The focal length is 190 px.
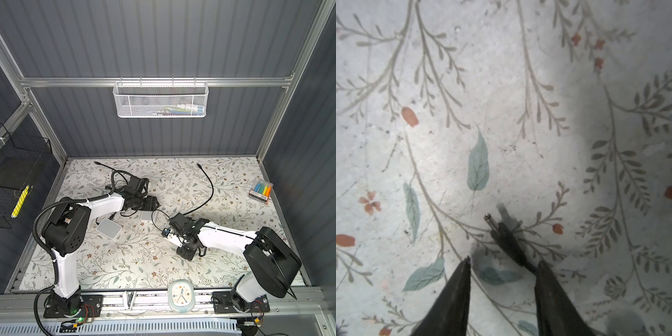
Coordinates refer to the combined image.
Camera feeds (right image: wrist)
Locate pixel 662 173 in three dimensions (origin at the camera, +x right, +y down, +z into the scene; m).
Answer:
(0.077, 0.002, 0.092)

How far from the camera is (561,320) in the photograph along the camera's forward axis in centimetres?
6.4

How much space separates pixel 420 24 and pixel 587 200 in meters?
0.102

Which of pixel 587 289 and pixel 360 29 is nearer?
pixel 360 29

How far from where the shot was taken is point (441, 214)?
0.094 m

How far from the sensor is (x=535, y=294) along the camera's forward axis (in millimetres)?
103

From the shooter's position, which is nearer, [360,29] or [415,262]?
[360,29]

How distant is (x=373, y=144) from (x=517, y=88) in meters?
0.067

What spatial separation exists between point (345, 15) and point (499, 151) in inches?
3.00

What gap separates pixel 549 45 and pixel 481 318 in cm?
13.9

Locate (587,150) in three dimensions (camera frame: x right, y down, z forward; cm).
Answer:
(3.8, -0.8, 8.7)

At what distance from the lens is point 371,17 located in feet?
0.231

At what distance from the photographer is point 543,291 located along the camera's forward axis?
0.279ft

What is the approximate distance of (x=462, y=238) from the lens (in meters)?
0.099

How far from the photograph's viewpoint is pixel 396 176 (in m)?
0.088

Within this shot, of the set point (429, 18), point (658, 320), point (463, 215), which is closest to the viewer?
point (429, 18)

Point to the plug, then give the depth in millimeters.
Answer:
(501,234), 98 millimeters

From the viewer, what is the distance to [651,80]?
0.261 feet
